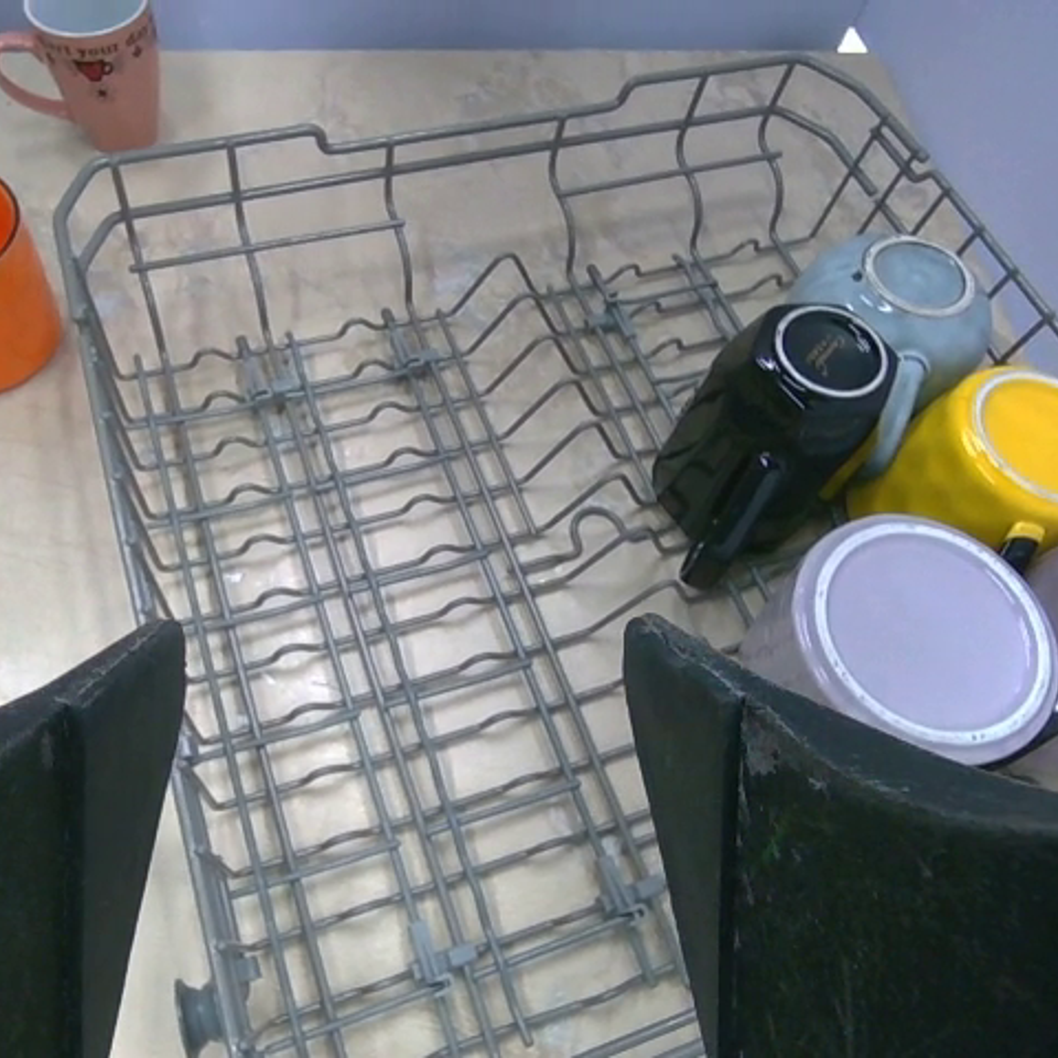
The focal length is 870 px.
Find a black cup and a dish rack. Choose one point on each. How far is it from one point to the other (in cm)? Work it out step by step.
Black cup: pixel (779, 419), depth: about 35.6 cm
Dish rack: pixel (391, 364), depth: about 48.3 cm
Gap in the image plane: about 17.0 cm
Depth gap = 48.3 - 35.6 = 12.7 cm
Straight-line distance = sqrt(gap in the image plane^2 + depth gap^2) = sqrt(17.0^2 + 12.7^2) = 21.2 cm
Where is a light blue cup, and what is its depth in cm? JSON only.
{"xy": [907, 285], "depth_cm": 40.9}
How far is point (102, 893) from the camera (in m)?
0.11
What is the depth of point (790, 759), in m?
0.09
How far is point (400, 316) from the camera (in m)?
0.51
